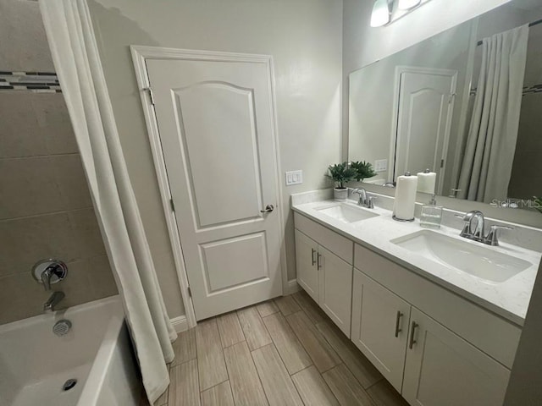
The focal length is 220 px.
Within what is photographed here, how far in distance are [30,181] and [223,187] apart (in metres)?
1.08

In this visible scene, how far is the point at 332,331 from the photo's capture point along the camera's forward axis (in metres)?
1.69

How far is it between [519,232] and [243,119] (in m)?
1.66

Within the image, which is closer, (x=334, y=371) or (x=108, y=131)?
(x=108, y=131)

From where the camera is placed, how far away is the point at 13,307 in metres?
1.31

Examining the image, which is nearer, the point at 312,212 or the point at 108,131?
the point at 108,131

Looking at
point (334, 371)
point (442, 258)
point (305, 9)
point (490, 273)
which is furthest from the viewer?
point (305, 9)

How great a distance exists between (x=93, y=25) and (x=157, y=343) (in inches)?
72.8

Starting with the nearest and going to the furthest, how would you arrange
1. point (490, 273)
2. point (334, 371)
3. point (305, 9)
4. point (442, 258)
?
point (490, 273)
point (442, 258)
point (334, 371)
point (305, 9)

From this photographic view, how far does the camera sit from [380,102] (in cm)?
166

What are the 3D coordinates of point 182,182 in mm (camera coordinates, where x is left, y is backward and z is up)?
(627, -1570, 147)

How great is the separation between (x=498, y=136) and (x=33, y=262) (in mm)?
2608

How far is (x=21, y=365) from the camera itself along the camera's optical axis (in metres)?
1.30

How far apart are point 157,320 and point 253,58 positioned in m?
1.86

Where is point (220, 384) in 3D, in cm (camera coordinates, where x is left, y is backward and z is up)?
(31, -137, -112)

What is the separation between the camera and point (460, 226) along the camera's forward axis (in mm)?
1237

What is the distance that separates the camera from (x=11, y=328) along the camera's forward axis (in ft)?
4.22

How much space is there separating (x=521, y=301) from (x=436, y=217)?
25.6 inches

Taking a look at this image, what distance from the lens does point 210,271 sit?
1.79 metres

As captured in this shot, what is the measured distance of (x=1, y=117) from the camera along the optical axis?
3.77 feet

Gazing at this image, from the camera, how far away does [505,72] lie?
1.01 metres

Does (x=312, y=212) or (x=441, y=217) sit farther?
(x=312, y=212)

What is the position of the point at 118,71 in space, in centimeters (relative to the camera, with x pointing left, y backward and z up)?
(91, -132, 78)
